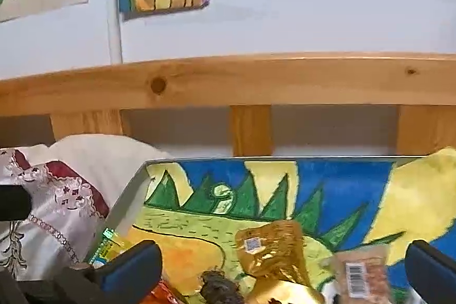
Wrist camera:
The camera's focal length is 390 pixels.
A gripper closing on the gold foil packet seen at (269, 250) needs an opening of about 6 cm.
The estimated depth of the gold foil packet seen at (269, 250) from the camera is 33 cm.
